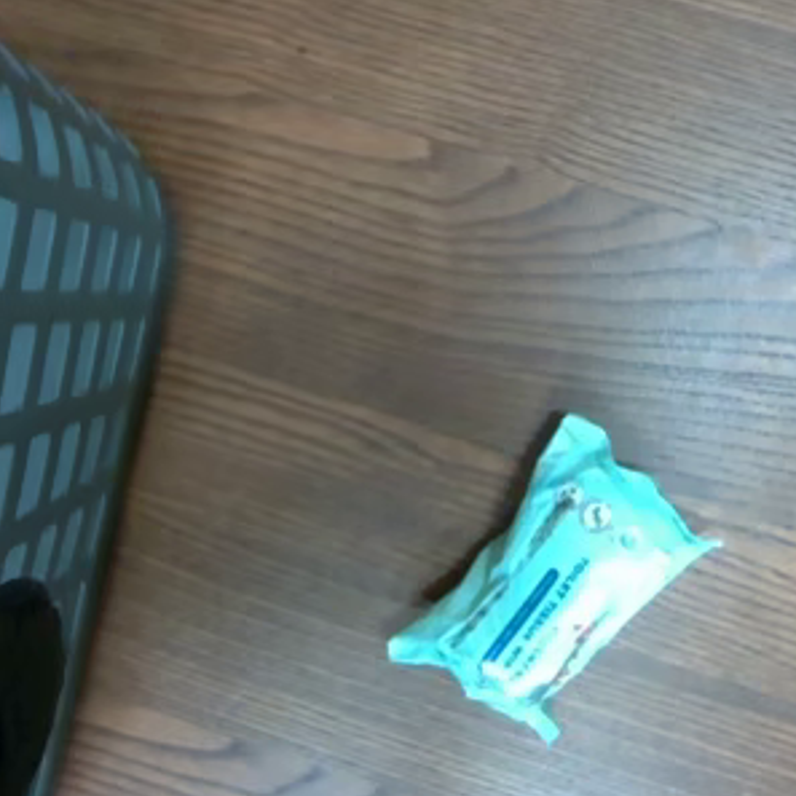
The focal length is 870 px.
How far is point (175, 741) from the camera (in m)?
0.397
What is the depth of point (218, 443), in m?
0.395
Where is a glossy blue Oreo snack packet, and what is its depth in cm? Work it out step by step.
Location: (596, 548)
Edge pixels: (471, 698), (644, 476)
Span in pixels = sqrt((644 - 471)^2 + (698 - 476)^2) = 281 px
Real span ≈ 11.4 cm
Depth = focal length * real span / span in pixels = 870 * 11.4 / 281 = 35.3 cm
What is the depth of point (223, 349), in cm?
39.4
